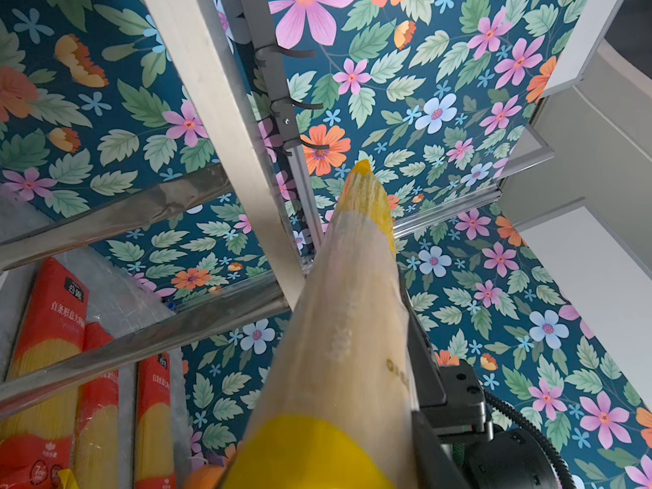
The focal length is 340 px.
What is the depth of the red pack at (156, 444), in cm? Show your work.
True span ≈ 6.1 cm
Opposite edges: (135, 444), (172, 444)
Apparent span = 172 − 135 = 37 px
Distance = focal length × true span ÷ apparent span = 340 × 6.1 ÷ 37 = 56.1 cm
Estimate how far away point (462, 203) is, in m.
0.97
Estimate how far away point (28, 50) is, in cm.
37.6
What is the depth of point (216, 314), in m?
0.23
